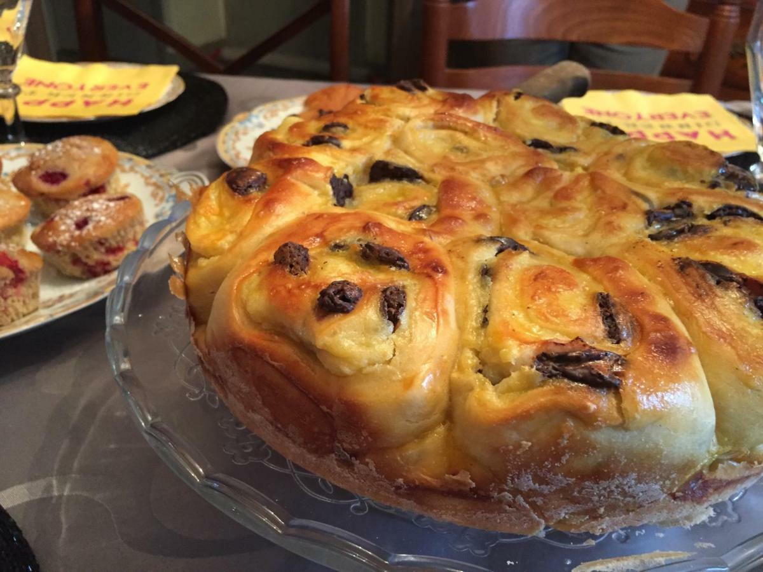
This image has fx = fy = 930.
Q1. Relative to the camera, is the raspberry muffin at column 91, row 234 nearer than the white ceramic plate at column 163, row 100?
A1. yes

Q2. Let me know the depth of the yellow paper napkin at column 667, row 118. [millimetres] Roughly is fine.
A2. The estimated depth of the yellow paper napkin at column 667, row 118 from the camera is 844 mm.

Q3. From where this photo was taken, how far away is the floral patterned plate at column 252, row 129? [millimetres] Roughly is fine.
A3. The camera sees the floral patterned plate at column 252, row 129 at a depth of 798 mm.

